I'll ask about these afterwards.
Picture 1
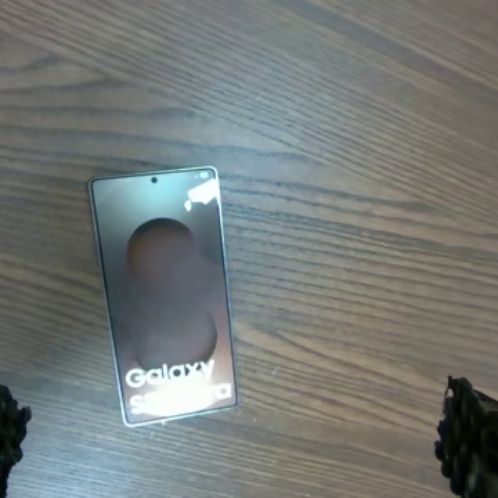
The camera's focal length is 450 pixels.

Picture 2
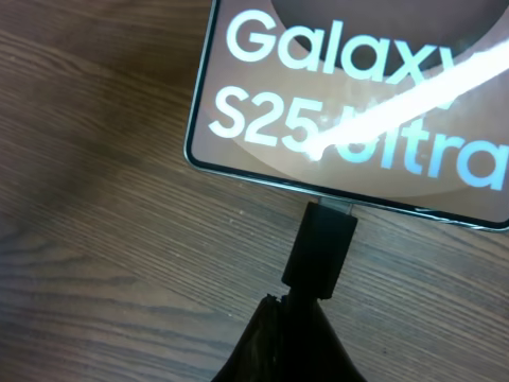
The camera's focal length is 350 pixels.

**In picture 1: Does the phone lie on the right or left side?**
left

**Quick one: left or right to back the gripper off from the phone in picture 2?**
left

